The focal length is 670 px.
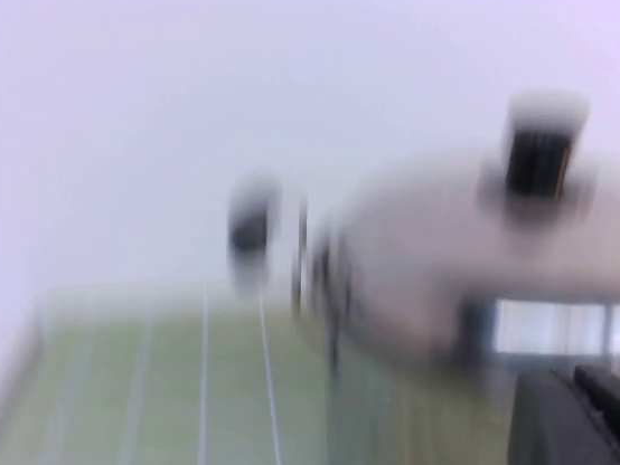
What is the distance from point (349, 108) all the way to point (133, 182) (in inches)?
7.54

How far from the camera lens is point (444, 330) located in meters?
0.28

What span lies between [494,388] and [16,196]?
43.7cm

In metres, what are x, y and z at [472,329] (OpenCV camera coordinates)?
(0.066, 0.039, 0.275)

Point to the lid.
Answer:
(485, 225)

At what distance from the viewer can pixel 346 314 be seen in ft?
1.03

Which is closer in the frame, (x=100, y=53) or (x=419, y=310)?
(x=419, y=310)

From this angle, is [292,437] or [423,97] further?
[423,97]

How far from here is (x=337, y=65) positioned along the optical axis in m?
0.55

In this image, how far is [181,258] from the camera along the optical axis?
0.60 m

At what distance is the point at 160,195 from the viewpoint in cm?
57.6

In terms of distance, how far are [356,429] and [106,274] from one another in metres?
0.34

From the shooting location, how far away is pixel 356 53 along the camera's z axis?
21.71 inches

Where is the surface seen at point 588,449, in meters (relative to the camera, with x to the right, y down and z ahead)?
(0.034, 0.027, 0.084)

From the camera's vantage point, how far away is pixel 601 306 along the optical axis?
0.27 metres

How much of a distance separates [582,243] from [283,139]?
0.30m

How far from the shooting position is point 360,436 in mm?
326
